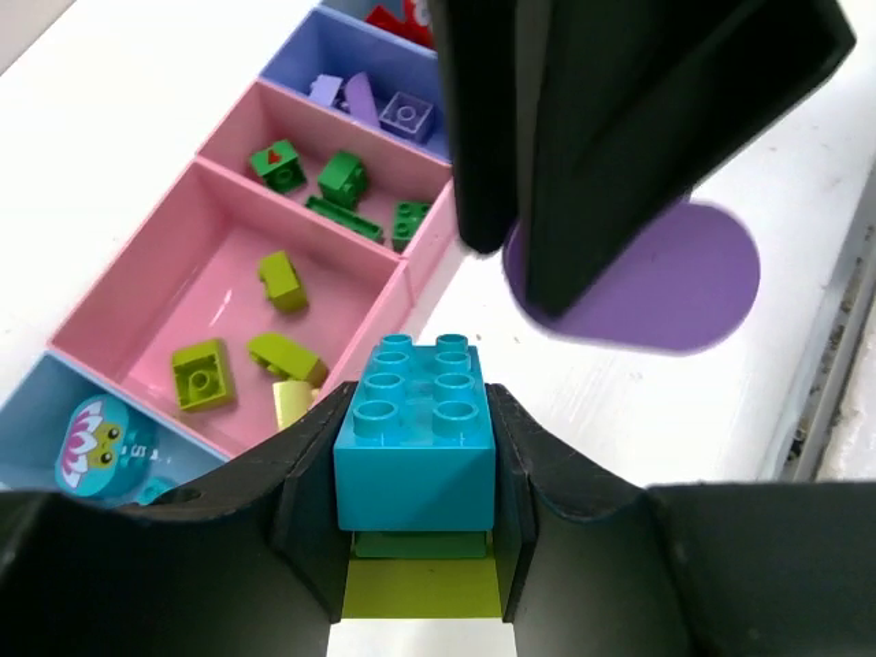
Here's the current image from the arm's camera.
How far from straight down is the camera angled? approx. 19 deg
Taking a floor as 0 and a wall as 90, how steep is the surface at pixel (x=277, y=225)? approx. 88 deg
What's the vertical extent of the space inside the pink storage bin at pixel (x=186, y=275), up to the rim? approx. 2.7in
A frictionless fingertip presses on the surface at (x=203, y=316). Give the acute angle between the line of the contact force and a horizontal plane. approx. 89 deg
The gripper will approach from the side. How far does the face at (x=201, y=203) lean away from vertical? approx. 2 deg
